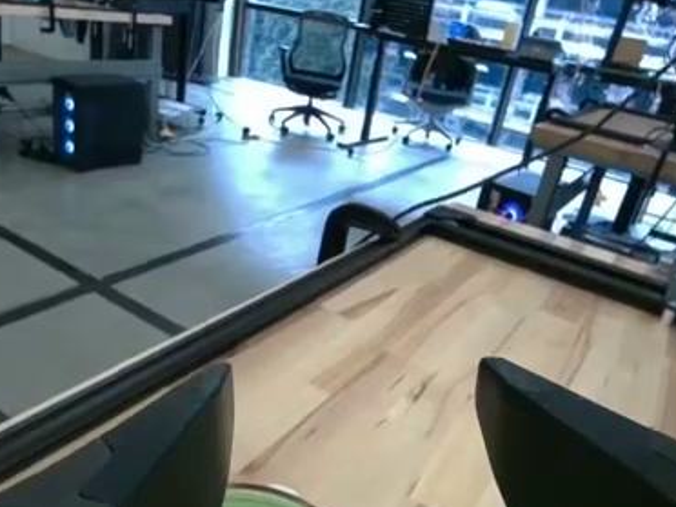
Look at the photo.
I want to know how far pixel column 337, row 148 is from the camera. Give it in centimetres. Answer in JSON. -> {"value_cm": 484.1}
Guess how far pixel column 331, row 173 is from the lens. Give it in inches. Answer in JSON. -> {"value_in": 163.6}
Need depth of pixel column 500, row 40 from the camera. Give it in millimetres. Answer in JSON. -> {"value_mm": 4291}
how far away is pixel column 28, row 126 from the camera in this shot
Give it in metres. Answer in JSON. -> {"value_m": 3.559}
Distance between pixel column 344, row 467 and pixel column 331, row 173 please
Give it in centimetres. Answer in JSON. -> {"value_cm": 383.0}
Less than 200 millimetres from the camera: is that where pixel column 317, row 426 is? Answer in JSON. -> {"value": false}
